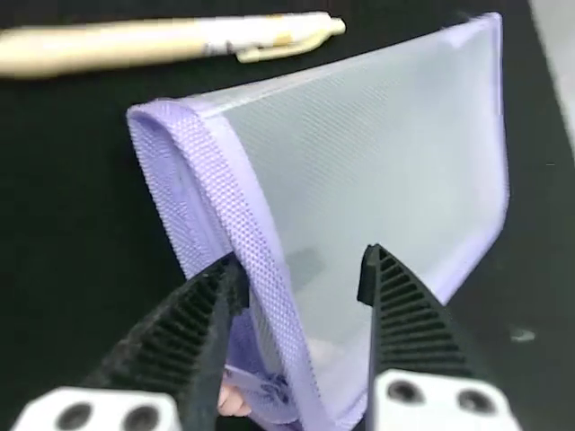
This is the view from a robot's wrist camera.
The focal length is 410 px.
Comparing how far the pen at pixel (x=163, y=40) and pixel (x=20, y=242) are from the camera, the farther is the pen at pixel (x=163, y=40).
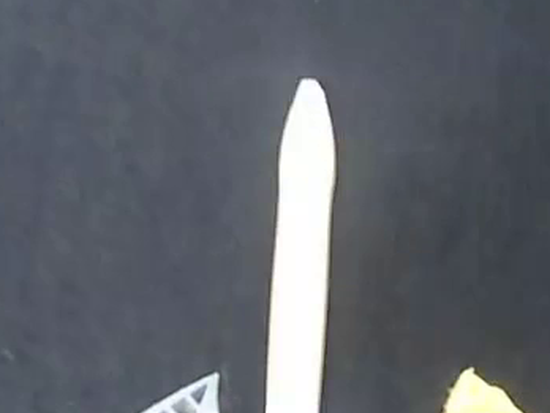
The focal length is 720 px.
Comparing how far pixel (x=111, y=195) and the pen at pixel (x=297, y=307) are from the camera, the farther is pixel (x=111, y=195).
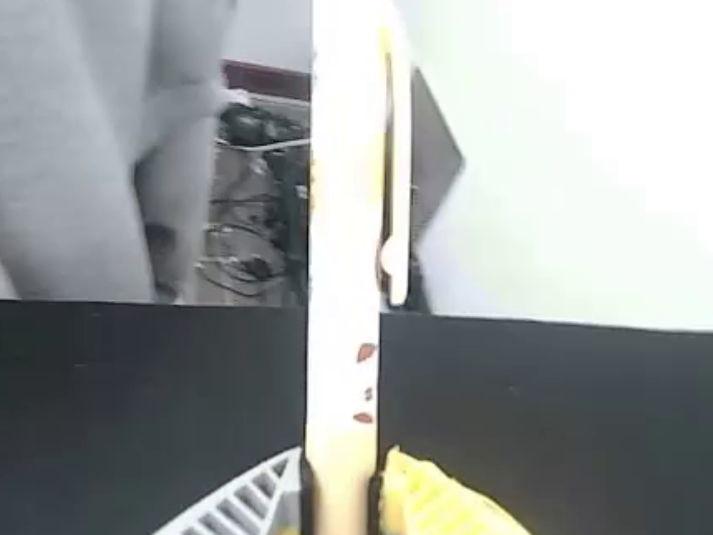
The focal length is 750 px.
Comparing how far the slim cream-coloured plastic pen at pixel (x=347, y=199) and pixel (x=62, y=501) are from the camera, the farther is pixel (x=62, y=501).
